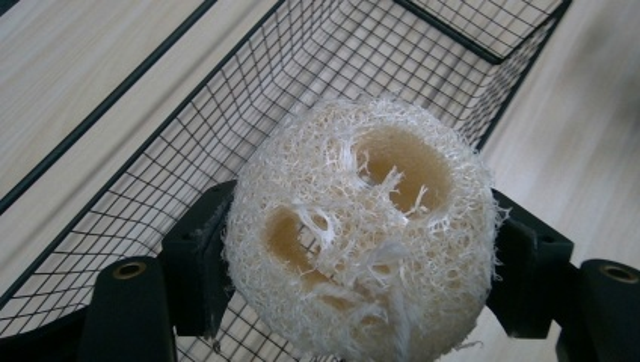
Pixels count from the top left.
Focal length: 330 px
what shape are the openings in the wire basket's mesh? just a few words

small squares, like a grid

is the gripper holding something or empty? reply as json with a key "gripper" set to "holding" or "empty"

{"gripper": "holding"}

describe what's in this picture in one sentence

a black gripper holds a pale, fibrous loofah over a dark wire mesh basket on a light wood-look surface.

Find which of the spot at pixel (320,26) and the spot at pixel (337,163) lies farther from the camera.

The spot at pixel (320,26) is farther.

